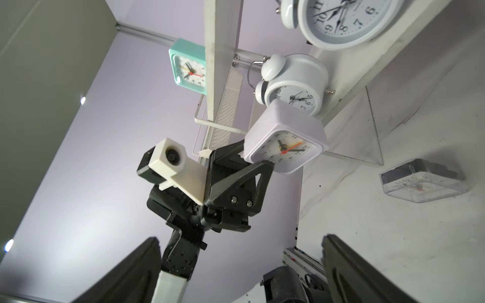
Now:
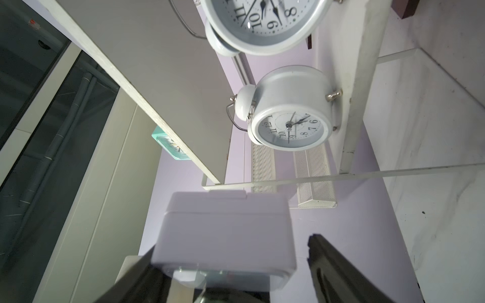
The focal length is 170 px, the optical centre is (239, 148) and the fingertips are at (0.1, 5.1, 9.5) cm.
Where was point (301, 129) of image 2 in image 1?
[296, 105]
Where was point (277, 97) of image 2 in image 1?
[301, 76]
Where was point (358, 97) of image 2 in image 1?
[345, 100]
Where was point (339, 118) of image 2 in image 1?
[322, 107]
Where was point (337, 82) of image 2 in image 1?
[333, 84]
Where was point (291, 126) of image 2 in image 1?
[293, 99]
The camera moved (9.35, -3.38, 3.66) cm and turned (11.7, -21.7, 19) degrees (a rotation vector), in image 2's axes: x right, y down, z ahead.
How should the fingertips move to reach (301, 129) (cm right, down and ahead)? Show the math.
Match in image 1: (296, 105)
Lens distortion: small
With the camera's turn undone = (296, 105) rotated by (-11.7, 21.7, -19) degrees = (360, 105)
Parallax in x = 360 - 301 = 59 px
Pixels from centre = 360 - 239 = 121 px
Depth = (focal length × move right - pixels from centre × move ahead) / parallax = (170 × 9.35 - 121 × 3.66) / 59 = (1589.5 - 442.86) / 59 = 1146.64 / 59 = 19.4 cm
Right of the camera ≈ 7.1 cm
Down from the camera ≈ -1.9 cm
From the fingertips = (right, down, depth) - fingertips = (7.1, -1.9, 19.4) - (0.1, 5.1, 9.5) = (7.0, -7.0, 9.9) cm
Between the fingers? no
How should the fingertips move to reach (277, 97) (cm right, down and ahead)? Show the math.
Match in image 1: (301, 76)
Lens distortion: small
With the camera's turn undone = (301, 76) rotated by (-11.7, 21.7, -19) degrees = (352, 75)
Parallax in x = 352 - 277 = 75 px
Pixels from centre = 352 - 239 = 113 px
Depth = (focal length × move right - pixels from centre × move ahead) / parallax = (170 × 9.35 - 113 × 3.66) / 75 = (1589.5 - 413.58) / 75 = 1175.92 / 75 = 15.7 cm
Right of the camera ≈ 3.5 cm
Down from the camera ≈ -4.3 cm
From the fingertips = (right, down, depth) - fingertips = (3.5, -4.3, 15.7) - (0.1, 5.1, 9.5) = (3.4, -9.4, 6.2) cm
Between the fingers? no
